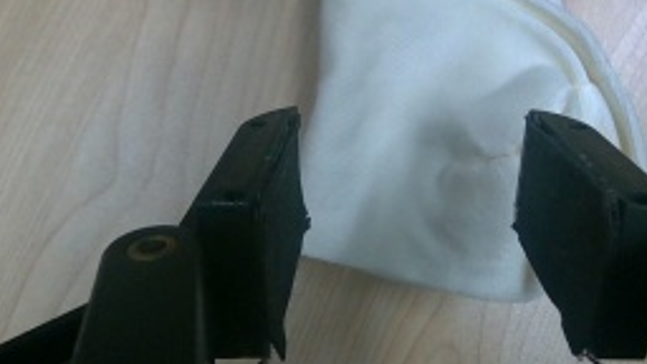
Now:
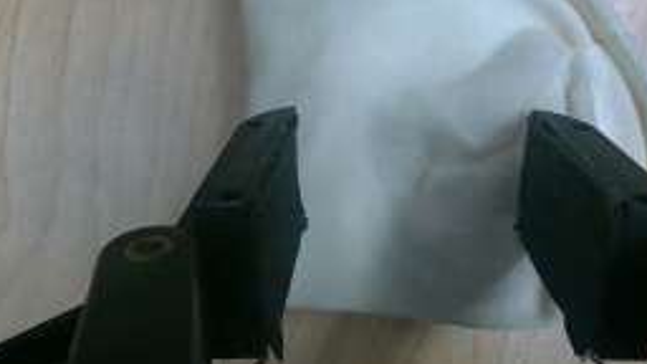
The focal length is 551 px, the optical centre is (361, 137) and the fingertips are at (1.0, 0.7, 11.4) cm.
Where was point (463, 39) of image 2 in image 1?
[486, 67]
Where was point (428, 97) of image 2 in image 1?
[452, 108]
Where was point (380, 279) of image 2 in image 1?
[408, 249]
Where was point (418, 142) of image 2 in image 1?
[441, 142]
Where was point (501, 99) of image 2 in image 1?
[510, 116]
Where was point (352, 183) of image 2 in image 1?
[386, 170]
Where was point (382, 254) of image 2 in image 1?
[406, 232]
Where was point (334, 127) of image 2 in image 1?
[378, 124]
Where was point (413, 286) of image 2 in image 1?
[434, 257]
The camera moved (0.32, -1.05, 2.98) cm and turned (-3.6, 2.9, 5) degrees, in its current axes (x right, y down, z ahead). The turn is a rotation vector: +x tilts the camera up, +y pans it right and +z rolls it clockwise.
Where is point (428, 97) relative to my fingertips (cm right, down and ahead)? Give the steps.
In image 1: (452, 108)
Lens distortion: small
Without the rotation = (452, 108) rotated by (3.6, -2.9, -5) degrees = (420, 67)
Parallax in y = 67 - 97 = -30 px
Pixels from centre = 67 - 137 = -70 px
Depth = (focal length * move down - pixels from centre * move ahead) / parallax = (551 * (-1.05) - (-70) * 2.98) / (-30) = (-578.55 - (-208.6)) / (-30) = -369.95 / (-30) = 12.3 cm
Right of the camera = (x - centre x) * depth / focal length = (428 - 361) * 12.3 / 551 = 1.5 cm
Down from the camera = (y - centre y) * depth / focal length = (97 - 137) * 12.3 / 551 = -0.9 cm
From the fingertips = (right, down, depth) - fingertips = (1.5, -0.9, 12.3) - (1.0, 0.7, 11.4) = (0.5, -1.6, 0.9) cm
Between the fingers? maybe
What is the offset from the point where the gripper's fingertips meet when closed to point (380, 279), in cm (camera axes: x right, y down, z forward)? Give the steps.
In image 1: (408, 249)
Lens distortion: small
Without the rotation = (408, 249) rotated by (3.6, -2.9, -5) degrees = (388, 210)
Parallax in y = 210 - 279 = -69 px
Pixels from centre = 210 - 137 = 73 px
Depth = (focal length * move down - pixels from centre * move ahead) / parallax = (551 * (-1.05) - 73 * 2.98) / (-69) = (-578.55 - 217.54) / (-69) = -796.09 / (-69) = 11.5 cm
Right of the camera = (x - centre x) * depth / focal length = (380 - 361) * 11.5 / 551 = 0.4 cm
Down from the camera = (y - centre y) * depth / focal length = (279 - 137) * 11.5 / 551 = 3.0 cm
From the fingertips = (right, down, depth) - fingertips = (0.4, 3.0, 11.5) - (1.0, 0.7, 11.4) = (-0.6, 2.3, 0.1) cm
Between the fingers? no
